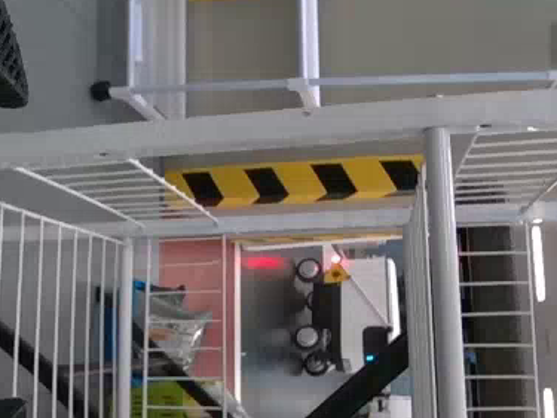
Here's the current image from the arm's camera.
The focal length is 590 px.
the depth at pixel (495, 55)?
(A) 287cm
(B) 48cm
(C) 87cm
(D) 158cm
Answer:
(D) 158cm
Kindly provide the distance between pixel (156, 54) and pixel (453, 396).
(A) 278cm
(B) 150cm
Answer:
(B) 150cm
For the log: distance between pixel (495, 55) and pixel (265, 91)?
(A) 62cm
(B) 89cm
(C) 43cm
Answer:
(A) 62cm
Distance between pixel (378, 9) and pixel (404, 58) please
(A) 8cm
(B) 17cm
Answer:
(B) 17cm
How far does pixel (156, 54) lie from the point of view of this shot?
(A) 486cm
(B) 279cm
(C) 160cm
Answer:
(C) 160cm
Find the distance between pixel (404, 58) and the camera.
(A) 163cm
(B) 671cm
(C) 80cm
(D) 331cm
Answer:
(A) 163cm
